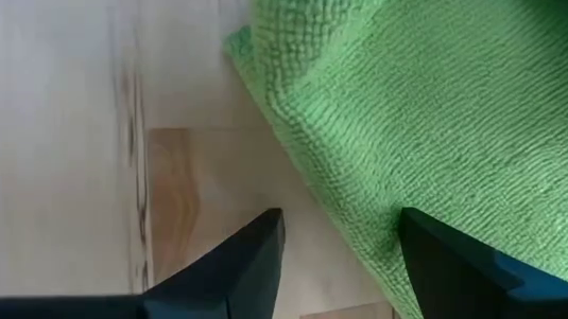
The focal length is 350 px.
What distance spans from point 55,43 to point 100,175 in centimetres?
3.2

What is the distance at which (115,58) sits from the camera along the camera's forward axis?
86mm

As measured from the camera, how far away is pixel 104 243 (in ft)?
0.299

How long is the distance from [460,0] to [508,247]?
8.3cm

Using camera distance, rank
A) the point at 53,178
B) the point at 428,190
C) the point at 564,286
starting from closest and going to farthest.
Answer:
the point at 564,286 < the point at 53,178 < the point at 428,190

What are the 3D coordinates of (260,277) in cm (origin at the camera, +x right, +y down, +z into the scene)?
(-0.5, 2.6, 7.7)

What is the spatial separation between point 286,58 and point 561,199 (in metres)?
0.106

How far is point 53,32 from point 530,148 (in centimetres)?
14.0

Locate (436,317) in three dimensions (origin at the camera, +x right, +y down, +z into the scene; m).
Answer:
(0.037, 0.038, 0.079)

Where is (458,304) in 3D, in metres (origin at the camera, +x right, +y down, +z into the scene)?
(0.037, 0.031, 0.069)

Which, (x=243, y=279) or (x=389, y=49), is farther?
(x=389, y=49)

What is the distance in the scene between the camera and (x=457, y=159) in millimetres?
107

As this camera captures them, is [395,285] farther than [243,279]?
Yes

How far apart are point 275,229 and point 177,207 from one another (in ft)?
0.088

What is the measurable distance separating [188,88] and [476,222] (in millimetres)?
98

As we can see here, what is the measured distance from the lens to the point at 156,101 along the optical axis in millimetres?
89

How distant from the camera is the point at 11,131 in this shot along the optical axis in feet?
0.273

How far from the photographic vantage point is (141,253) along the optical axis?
94 mm

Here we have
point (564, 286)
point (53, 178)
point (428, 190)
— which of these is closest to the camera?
point (564, 286)

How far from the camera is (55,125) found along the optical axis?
85 millimetres

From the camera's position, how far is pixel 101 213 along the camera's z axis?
0.295 ft

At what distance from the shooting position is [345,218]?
0.102 meters

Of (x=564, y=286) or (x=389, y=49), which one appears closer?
(x=564, y=286)
